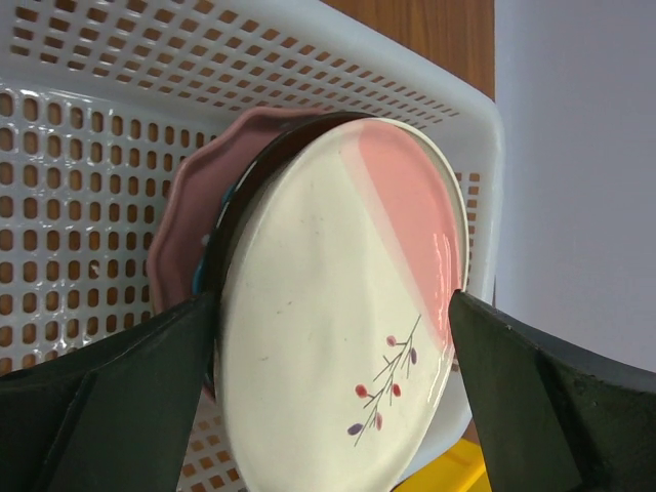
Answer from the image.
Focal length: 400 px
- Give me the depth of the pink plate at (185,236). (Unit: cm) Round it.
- Depth: 21 centimeters.
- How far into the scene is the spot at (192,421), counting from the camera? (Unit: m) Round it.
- Roughly 0.12 meters from the viewpoint.
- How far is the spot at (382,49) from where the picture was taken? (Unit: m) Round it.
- The spot at (382,49) sits about 0.21 meters away.
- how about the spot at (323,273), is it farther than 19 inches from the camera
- no
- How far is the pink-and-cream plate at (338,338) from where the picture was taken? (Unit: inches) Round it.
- It's about 8 inches away.
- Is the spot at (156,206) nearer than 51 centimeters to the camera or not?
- yes
